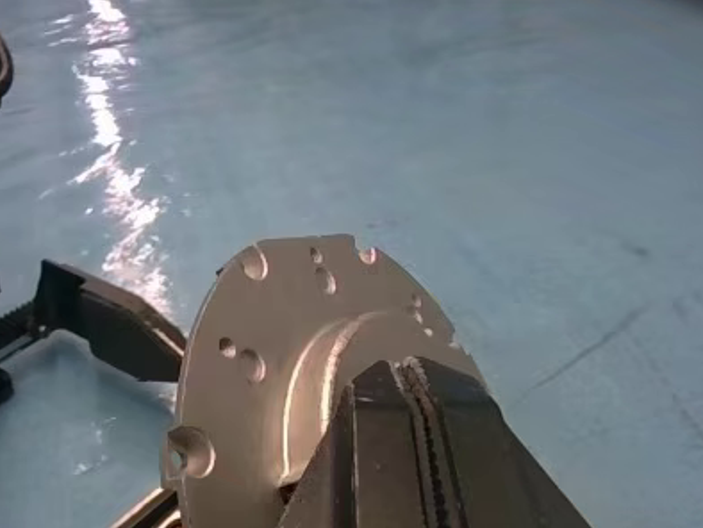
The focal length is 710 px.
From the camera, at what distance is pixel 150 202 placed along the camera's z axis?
0.341m

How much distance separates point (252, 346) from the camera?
10.3cm

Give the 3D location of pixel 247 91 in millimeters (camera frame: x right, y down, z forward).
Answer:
(-68, -110, 461)

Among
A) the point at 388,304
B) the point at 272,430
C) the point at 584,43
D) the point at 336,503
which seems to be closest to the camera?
the point at 336,503

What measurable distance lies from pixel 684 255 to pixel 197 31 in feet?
1.414

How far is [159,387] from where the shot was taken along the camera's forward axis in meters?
0.240

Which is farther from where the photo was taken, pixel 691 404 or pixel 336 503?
pixel 691 404

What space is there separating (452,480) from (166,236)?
26.3cm

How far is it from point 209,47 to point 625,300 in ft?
1.291

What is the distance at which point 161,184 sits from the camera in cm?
35.5

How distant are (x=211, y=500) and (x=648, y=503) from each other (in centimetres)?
14.9

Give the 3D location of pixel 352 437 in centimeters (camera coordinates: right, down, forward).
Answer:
(0.0, 1.9, 7.5)

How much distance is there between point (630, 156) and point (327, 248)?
0.290m

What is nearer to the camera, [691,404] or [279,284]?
[279,284]

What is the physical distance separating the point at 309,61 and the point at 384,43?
0.205 ft

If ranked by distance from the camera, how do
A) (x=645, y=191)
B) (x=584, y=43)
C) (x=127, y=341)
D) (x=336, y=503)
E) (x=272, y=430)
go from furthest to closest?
1. (x=584, y=43)
2. (x=645, y=191)
3. (x=127, y=341)
4. (x=272, y=430)
5. (x=336, y=503)

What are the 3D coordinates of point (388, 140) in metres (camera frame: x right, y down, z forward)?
(0.020, -0.067, 0.392)

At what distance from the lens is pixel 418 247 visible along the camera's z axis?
0.300m

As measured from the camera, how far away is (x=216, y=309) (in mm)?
101

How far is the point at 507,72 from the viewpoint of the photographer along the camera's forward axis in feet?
1.555

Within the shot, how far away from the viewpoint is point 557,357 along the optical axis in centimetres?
24.1

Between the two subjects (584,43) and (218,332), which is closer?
(218,332)

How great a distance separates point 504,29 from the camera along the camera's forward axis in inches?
21.65
